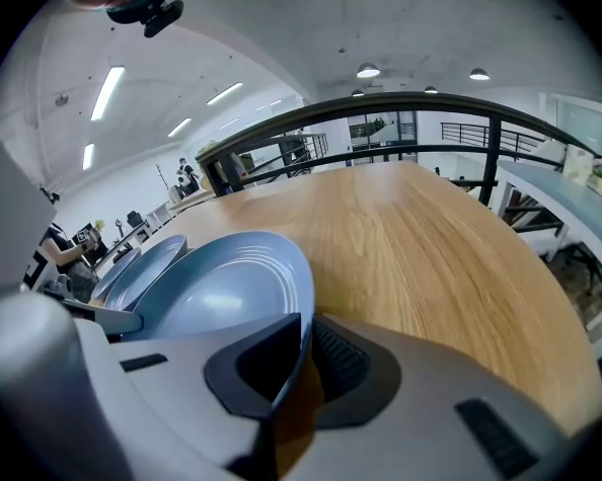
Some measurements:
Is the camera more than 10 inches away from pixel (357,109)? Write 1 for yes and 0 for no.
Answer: 1
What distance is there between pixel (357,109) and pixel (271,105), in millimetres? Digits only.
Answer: 4962
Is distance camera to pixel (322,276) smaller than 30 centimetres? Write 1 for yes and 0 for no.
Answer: 1
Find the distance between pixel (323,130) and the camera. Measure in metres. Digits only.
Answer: 5.291
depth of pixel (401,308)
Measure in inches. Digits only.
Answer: 4.1
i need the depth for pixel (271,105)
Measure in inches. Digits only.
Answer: 145.7
